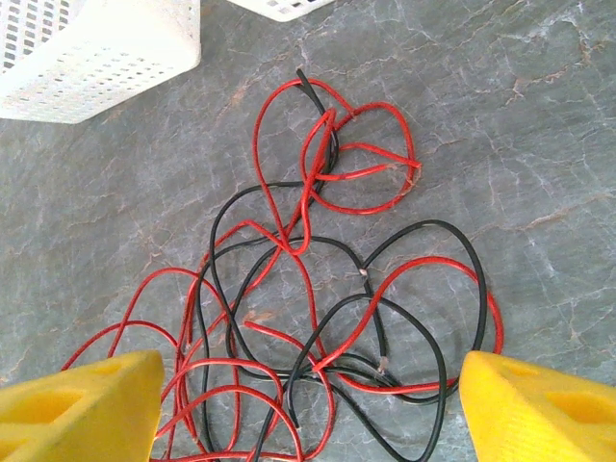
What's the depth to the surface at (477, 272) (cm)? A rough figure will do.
Its depth is about 18 centimetres.

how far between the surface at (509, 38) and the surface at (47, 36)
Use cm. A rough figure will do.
The distance is about 45 centimetres.

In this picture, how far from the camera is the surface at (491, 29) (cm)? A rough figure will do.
Maybe 20 centimetres.

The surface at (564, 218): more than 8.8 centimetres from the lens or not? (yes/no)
yes

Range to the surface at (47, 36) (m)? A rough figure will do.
0.40 metres or so.

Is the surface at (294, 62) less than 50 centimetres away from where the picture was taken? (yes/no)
yes

